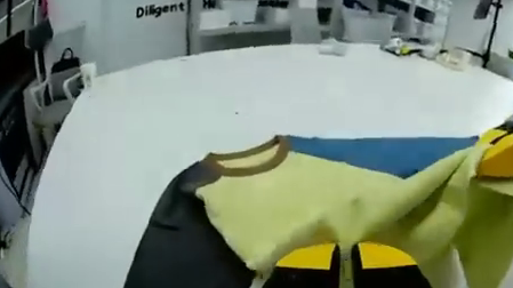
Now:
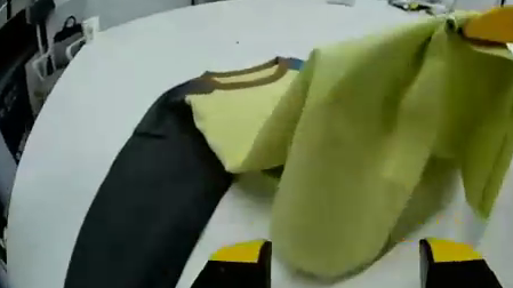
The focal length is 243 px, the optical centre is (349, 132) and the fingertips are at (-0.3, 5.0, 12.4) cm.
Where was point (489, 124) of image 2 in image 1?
[492, 236]
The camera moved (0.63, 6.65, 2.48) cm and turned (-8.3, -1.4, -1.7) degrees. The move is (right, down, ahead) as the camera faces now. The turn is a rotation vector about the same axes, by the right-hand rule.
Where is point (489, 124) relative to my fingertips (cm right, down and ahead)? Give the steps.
Same point in image 1: (492, 236)
Lens distortion: too large to triangulate
Estimated depth ≈ 16.0 cm
Right of the camera ≈ 10.4 cm
Down from the camera ≈ -0.6 cm
From the fingertips = (right, down, depth) - fingertips = (10.4, -0.6, 16.0) - (-0.3, 5.0, 12.4) = (10.7, -5.6, 3.6) cm
If I closed now, would that point be between the fingertips? no
